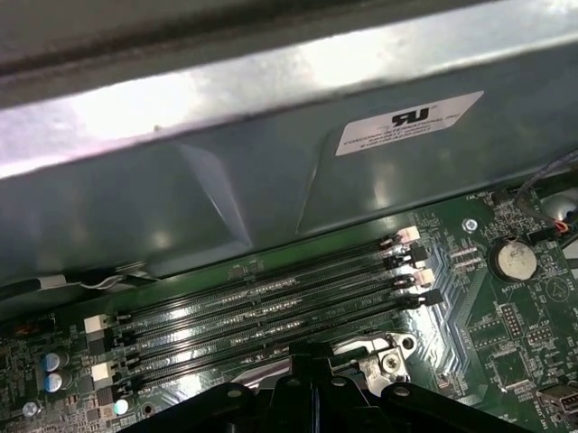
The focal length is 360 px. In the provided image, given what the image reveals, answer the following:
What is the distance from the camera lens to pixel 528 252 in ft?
0.599

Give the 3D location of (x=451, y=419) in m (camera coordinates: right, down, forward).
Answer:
(0.040, 0.049, 0.088)

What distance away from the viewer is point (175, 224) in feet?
0.383

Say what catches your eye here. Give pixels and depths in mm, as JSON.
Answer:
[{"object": "case wall", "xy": [227, 189], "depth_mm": 90}]

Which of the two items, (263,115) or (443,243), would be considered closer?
(263,115)

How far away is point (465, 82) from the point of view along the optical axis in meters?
0.067

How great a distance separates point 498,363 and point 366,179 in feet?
0.430

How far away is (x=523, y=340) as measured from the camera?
0.179 m

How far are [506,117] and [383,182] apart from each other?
4.3cm

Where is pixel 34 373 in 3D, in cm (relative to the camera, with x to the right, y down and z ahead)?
(-12.1, 7.3, 16.8)

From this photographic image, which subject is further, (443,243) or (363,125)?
(443,243)

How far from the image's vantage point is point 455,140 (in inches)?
3.99

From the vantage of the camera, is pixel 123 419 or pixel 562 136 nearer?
pixel 562 136

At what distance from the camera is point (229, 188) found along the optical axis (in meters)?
0.089

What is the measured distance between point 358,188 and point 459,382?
0.119 meters

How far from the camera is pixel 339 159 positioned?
0.090 m

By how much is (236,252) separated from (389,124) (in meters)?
0.118

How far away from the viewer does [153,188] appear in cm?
8.4
